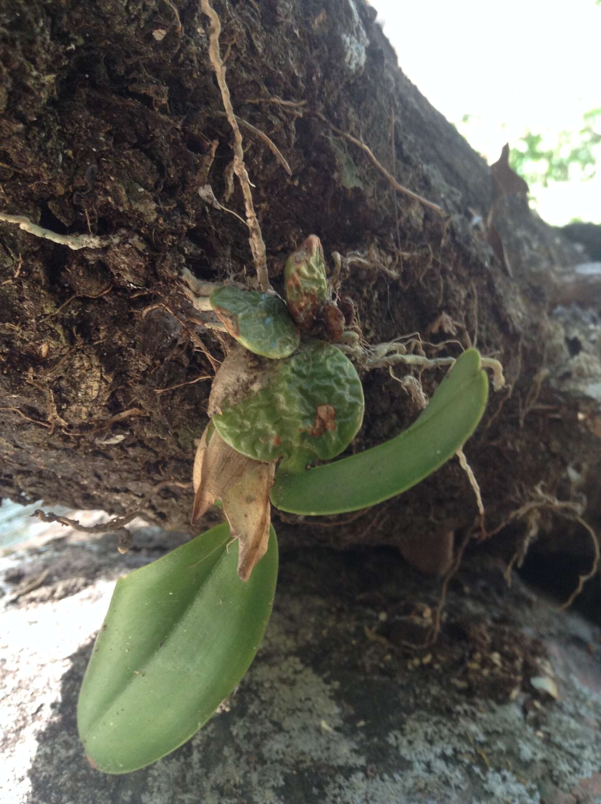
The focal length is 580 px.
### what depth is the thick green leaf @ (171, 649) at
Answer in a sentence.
The distance from the camera to the thick green leaf @ (171, 649) is 15.0 centimeters.

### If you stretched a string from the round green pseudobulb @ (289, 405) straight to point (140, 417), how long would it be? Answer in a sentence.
As the crow flies, the round green pseudobulb @ (289, 405) to point (140, 417) is 5.6 centimeters.

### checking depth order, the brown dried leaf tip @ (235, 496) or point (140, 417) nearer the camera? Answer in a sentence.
Out of the brown dried leaf tip @ (235, 496) and point (140, 417), closest to the camera is the brown dried leaf tip @ (235, 496).

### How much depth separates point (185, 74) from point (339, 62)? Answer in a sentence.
With point (185, 74) set to zero depth, point (339, 62) sits at 3.1 centimeters.

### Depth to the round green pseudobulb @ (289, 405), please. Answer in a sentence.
From the lens, the round green pseudobulb @ (289, 405) is about 14.5 centimeters away.

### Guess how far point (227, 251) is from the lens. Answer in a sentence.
The camera sees point (227, 251) at a depth of 16.1 centimeters.

